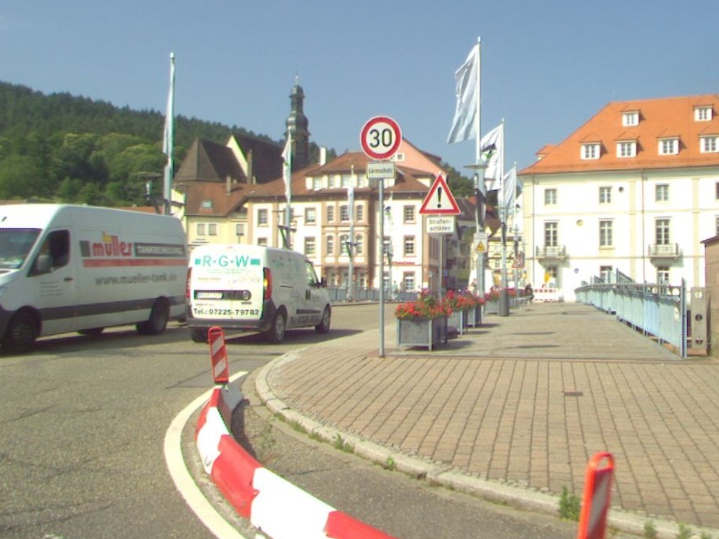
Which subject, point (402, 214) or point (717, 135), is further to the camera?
point (402, 214)

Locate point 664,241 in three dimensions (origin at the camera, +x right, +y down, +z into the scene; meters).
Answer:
(27.21, -2.41, 66.15)

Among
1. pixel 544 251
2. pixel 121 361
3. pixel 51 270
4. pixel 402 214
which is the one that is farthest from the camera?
pixel 402 214

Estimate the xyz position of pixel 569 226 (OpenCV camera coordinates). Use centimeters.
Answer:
(1755, -349, 6266)

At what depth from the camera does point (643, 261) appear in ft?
197

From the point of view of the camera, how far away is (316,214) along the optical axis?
79646mm

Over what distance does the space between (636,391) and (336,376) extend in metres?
3.45

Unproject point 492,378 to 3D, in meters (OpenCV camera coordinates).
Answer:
(1.55, 1.21, 8.80)

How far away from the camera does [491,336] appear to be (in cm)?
1475

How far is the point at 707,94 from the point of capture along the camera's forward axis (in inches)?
2558

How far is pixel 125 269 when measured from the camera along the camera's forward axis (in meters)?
15.9

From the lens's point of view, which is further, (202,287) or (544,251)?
(544,251)

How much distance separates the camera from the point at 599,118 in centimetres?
6725

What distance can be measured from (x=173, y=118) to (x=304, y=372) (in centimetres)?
1935

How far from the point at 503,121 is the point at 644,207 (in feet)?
94.5

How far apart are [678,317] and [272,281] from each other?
721 centimetres

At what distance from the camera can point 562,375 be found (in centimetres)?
909

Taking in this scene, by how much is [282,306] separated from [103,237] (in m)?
3.73

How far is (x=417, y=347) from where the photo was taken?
12178 mm

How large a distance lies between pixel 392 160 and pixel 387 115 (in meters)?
0.62

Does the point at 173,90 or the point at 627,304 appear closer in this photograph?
the point at 627,304

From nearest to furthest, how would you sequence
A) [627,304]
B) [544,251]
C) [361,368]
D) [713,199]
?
[361,368] < [627,304] < [713,199] < [544,251]

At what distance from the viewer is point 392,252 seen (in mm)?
62805
